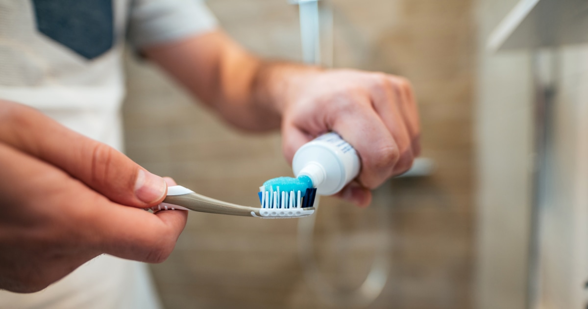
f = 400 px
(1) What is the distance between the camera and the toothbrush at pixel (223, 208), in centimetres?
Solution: 20 centimetres, roughly.
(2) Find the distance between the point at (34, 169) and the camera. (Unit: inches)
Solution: Depth: 6 inches.
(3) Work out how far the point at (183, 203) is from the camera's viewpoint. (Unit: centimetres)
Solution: 19 centimetres.
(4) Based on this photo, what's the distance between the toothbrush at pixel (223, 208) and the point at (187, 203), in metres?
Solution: Around 0.02 metres.
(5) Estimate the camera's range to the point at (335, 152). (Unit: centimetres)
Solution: Maybe 23 centimetres.
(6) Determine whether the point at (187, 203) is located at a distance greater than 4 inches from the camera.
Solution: yes
